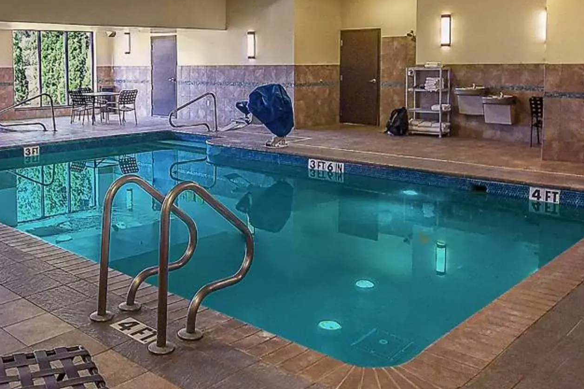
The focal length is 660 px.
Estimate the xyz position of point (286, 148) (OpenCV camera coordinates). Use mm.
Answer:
(-137, -687, 9668)

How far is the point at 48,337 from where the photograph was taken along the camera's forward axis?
302cm

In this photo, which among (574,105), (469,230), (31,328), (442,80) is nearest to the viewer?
(31,328)

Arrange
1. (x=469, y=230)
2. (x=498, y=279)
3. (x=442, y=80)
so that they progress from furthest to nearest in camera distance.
(x=442, y=80), (x=469, y=230), (x=498, y=279)

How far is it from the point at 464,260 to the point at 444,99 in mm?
5654

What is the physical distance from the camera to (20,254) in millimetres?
4235

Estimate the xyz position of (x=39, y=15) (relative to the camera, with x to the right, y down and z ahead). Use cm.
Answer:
(-381, -270, 918)

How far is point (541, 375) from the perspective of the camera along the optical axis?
310 cm

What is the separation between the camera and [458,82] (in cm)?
1096

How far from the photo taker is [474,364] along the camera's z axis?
3152 millimetres

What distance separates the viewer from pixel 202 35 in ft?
43.0

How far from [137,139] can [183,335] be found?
8.87 meters

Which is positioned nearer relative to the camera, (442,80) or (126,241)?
(126,241)

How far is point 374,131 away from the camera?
1221 cm

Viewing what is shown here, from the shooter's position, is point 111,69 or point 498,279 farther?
point 111,69

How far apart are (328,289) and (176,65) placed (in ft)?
35.3

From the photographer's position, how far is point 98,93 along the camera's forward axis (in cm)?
1320

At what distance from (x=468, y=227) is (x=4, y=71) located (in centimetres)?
1046

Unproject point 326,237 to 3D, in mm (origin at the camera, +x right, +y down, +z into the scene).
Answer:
(273, 375, 6486)

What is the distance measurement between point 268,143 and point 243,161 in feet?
1.61

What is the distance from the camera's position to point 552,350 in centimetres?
336

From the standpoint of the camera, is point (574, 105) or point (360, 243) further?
point (574, 105)

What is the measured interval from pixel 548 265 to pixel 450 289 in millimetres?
744
